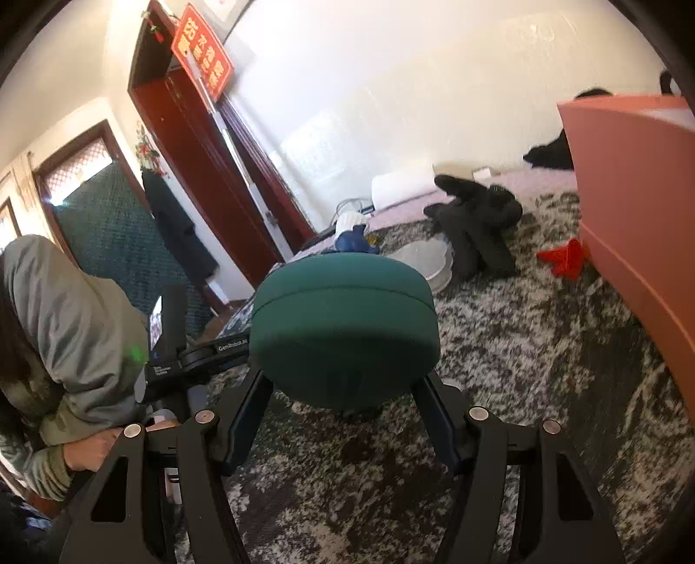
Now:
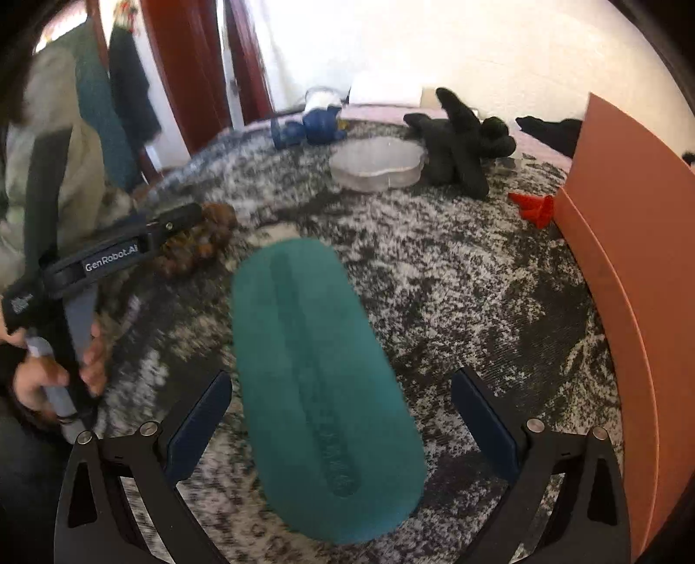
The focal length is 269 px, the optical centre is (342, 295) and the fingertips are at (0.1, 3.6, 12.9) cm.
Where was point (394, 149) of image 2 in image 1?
[421, 255]
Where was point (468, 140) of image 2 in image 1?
[483, 215]
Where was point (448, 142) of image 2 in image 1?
[465, 226]
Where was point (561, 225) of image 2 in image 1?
[595, 263]
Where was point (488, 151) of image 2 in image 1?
[501, 223]
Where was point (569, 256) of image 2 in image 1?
[611, 294]
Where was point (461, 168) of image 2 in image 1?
[482, 251]
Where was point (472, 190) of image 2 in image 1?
[498, 271]
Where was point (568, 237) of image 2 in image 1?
[603, 272]
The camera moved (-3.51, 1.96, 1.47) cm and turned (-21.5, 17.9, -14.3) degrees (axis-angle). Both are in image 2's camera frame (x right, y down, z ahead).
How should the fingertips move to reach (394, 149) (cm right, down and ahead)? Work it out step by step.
In image 1: (421, 255)
Lens distortion: too large to triangulate
Depth by eye ≈ 25.7 cm
Right of the camera ≈ 5.7 cm
Down from the camera ≈ -15.8 cm
Offset = (right, down, depth) - fingertips = (5.7, -15.8, 25.7) - (0.1, 3.6, 12.9) = (5.6, -19.4, 12.8) cm
Between the fingers? no
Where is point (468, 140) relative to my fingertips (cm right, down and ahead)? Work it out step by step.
In image 1: (483, 215)
Lens distortion: too large to triangulate
Depth by eye ≈ 21.1 cm
Right of the camera ≈ 12.5 cm
Down from the camera ≈ -15.2 cm
Offset = (right, down, depth) - fingertips = (12.5, -15.2, 21.1) - (0.1, 3.6, 12.9) = (12.4, -18.8, 8.2) cm
Between the fingers? no
